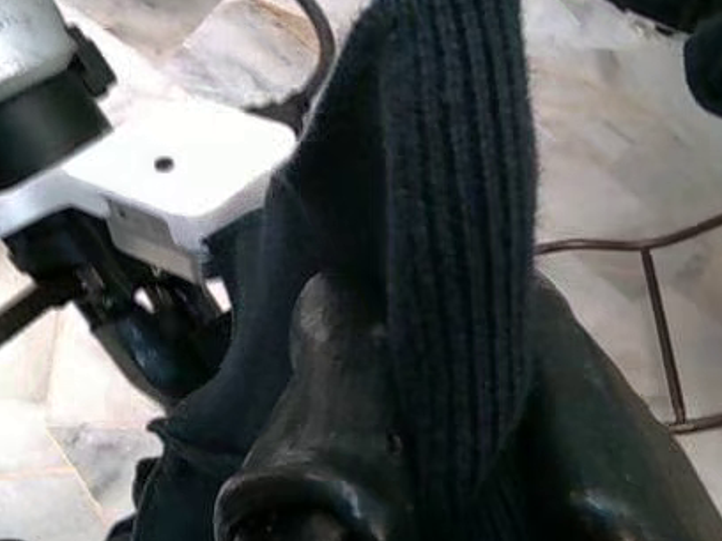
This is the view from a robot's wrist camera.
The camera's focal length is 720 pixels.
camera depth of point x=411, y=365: 2.4 inches
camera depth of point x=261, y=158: 7.2 inches
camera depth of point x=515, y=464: 2.5 inches
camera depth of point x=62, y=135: 8.3 inches
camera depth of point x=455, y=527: 2.4 inches
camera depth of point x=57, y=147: 8.3 inches
